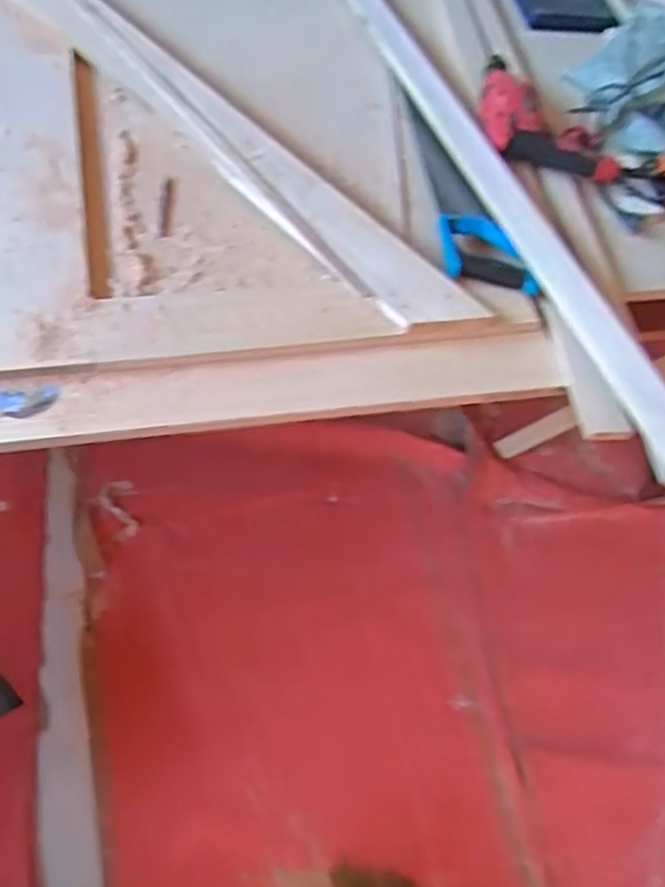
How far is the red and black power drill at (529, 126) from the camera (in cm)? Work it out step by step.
Edge pixels: (486, 62), (617, 179)
Real span ≈ 27.2 cm
Apparent span = √((617 - 486)² + (179 - 62)²) = 176 px
Focal length ≈ 700 px
Depth = focal length × real span / apparent span = 700 × 27.2 / 176 = 108.2 cm
